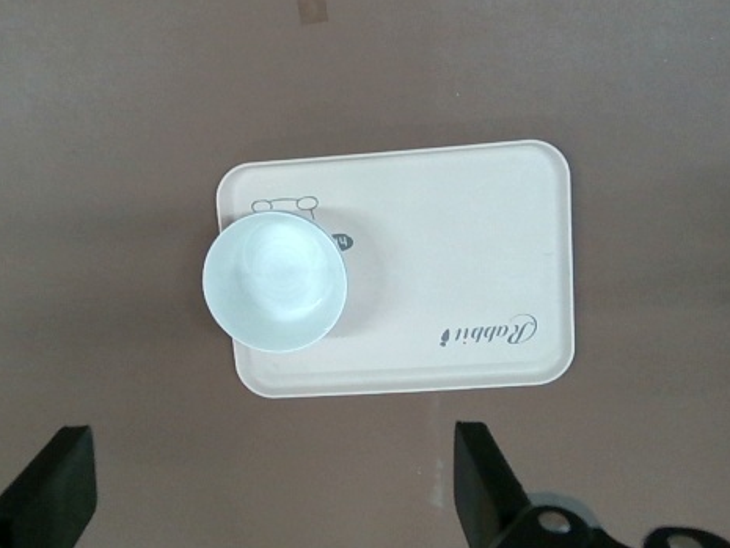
I'd like to know the width of the white bowl near (273, 269).
12.0 cm

How far is the white bowl near (273, 269) from me, looking through this camera?
Its depth is about 54.1 cm.

